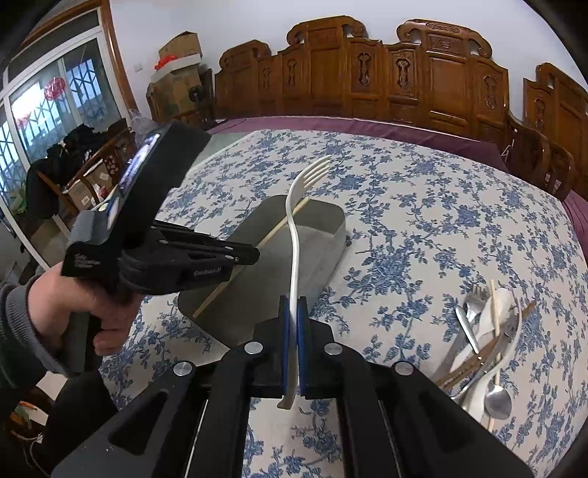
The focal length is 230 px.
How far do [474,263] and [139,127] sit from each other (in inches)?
84.32

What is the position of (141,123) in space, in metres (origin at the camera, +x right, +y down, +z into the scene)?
(-1.255, -1.033, 1.357)

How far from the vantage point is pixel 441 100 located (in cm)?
77.3

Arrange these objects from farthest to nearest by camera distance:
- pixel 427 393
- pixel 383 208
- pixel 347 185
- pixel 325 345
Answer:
1. pixel 347 185
2. pixel 383 208
3. pixel 325 345
4. pixel 427 393

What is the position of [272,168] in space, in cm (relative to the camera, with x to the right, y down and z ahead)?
(-4.7, -18.5, 50.7)

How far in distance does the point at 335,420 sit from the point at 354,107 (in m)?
1.354

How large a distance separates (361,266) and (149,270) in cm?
23.8

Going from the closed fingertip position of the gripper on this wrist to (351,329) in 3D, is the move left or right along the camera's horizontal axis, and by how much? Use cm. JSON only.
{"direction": "right", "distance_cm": 6.1}

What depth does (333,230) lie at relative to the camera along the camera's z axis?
311mm

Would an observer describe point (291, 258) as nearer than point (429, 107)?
Yes

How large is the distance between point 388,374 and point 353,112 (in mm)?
1345

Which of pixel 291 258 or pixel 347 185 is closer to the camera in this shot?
pixel 291 258

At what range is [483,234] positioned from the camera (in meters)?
0.266

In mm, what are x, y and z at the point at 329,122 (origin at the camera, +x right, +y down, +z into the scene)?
(195, -666, 1061)

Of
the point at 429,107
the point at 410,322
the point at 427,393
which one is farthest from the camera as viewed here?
the point at 429,107

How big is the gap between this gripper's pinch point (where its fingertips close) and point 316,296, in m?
0.122

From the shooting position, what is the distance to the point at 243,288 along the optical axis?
28.3 centimetres

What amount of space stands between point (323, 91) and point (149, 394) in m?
1.474

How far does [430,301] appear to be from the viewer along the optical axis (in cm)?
22.1

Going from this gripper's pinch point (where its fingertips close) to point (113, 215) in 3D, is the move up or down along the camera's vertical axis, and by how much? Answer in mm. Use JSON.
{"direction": "up", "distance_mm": 55}

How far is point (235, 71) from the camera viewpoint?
4.430 ft

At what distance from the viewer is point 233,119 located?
1601mm

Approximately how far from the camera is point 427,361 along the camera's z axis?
0.177m

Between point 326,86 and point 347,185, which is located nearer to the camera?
point 347,185

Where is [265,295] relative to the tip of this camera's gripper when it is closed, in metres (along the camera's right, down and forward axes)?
(-0.034, 0.021, 0.140)

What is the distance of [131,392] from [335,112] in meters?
1.450

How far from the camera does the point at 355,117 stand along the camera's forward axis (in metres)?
1.101
